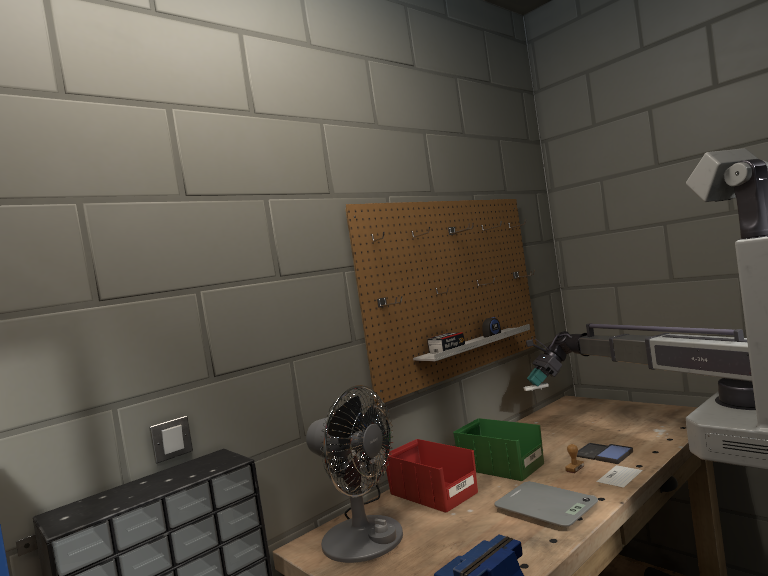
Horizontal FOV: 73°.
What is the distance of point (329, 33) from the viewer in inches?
62.97

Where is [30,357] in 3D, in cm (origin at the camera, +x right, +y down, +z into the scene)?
(-70.5, 13.9, 103.7)

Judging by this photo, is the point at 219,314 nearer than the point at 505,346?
Yes

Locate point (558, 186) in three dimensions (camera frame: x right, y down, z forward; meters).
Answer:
(0.782, -0.455, 2.328)

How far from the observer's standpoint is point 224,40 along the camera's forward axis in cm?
136.7

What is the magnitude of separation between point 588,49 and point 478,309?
1.193 meters

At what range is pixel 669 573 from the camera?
2016 mm

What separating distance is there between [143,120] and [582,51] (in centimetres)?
178.8

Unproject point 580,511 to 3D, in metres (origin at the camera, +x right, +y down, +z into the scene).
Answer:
(0.483, 0.550, 1.278)

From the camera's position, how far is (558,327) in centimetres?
234.9

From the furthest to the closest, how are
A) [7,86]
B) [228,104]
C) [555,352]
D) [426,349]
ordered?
[555,352] > [426,349] > [228,104] > [7,86]

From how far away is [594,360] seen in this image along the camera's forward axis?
2.311m

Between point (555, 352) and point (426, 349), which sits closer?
point (426, 349)

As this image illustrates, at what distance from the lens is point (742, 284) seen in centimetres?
114.7

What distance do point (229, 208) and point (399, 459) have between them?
85.2 cm

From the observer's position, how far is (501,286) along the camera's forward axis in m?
2.049

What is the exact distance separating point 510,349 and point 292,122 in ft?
3.912

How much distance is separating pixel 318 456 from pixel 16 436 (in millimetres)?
721

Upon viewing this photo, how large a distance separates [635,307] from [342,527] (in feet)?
4.912

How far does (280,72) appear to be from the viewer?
4.833 feet

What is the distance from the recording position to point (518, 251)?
7.033 ft

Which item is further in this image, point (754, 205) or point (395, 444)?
point (395, 444)

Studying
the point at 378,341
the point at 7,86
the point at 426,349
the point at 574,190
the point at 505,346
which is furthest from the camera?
the point at 574,190
